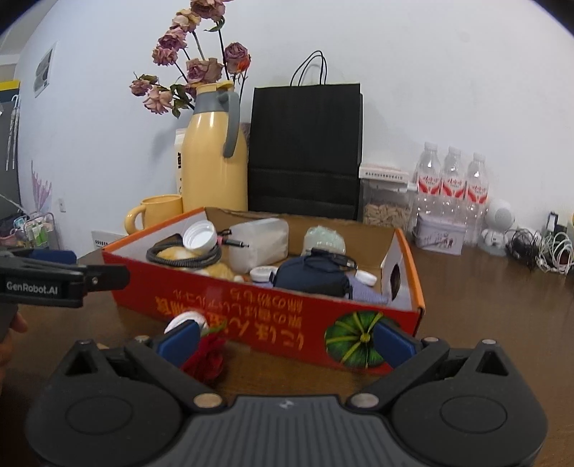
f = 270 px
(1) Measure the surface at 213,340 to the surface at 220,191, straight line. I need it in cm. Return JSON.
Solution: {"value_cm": 37}
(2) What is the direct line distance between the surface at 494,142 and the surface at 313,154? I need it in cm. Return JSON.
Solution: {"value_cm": 47}
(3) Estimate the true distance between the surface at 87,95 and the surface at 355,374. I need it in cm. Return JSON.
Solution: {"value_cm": 146}
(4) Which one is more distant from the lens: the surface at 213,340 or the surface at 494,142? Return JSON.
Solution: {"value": "surface at 494,142"}
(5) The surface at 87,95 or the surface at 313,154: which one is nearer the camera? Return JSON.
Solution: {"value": "surface at 313,154"}
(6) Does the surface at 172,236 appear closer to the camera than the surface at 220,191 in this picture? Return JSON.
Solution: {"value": true}
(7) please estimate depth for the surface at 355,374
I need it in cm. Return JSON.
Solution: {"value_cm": 20}
